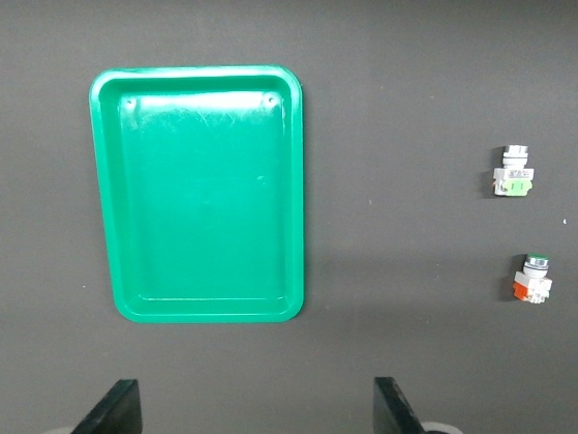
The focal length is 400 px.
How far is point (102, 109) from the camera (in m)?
0.501
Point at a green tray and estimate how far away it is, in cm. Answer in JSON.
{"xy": [199, 145], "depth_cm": 53.4}
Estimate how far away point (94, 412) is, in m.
0.125
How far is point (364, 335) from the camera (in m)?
0.596
